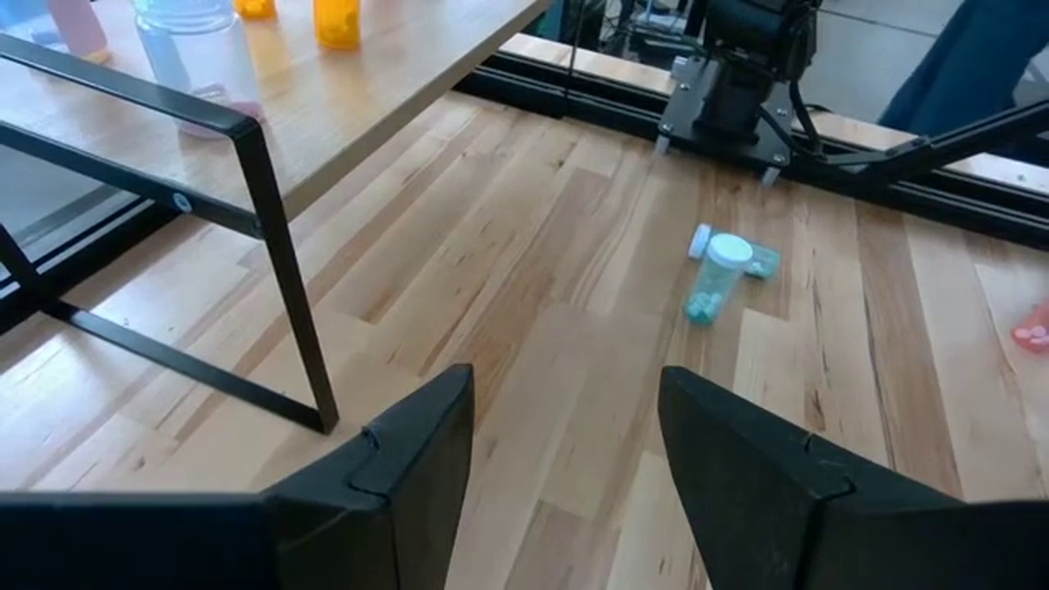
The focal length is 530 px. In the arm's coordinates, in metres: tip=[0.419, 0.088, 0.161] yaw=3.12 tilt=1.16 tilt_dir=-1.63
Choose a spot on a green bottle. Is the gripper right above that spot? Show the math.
Green bottle: pixel (718, 281)
Spot straight below the gripper: below the picture
Offset right in the picture ≈ 0.124 m
Offset up in the picture ≈ 0.191 m
Picture right, in the arm's axes = (cos(yaw), sin(yaw)) = (cos(3.12), sin(3.12)) = (-1.000, 0.022)
Picture up, in the arm's axes = (-sin(yaw), cos(yaw)) = (-0.022, -1.000)
Move = offset right × picture right + offset up × picture up = 0.124 × (-1.000, 0.022) + 0.191 × (-0.022, -1.000) = (-0.128, -0.188) m
New position = tip + move = (0.419, 0.088) + (-0.128, -0.188) = (0.291, -0.100) m
Length of the move = √((-0.128)² + (-0.188)²) = 0.227 m
Lined up (within 0.02 m)? 0.227 ≥ 0.02, so no
